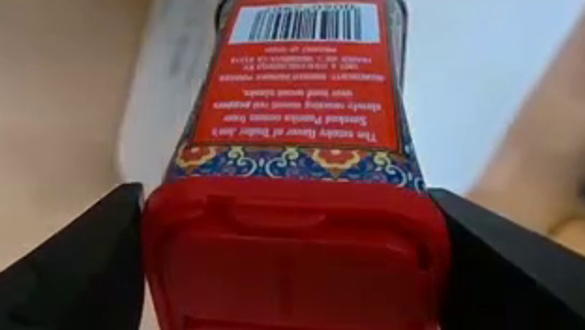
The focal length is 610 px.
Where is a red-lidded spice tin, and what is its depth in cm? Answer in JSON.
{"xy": [291, 119], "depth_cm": 9.8}
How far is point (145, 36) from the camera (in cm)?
24.6
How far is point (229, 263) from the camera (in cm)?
8.7
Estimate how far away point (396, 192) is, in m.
0.08
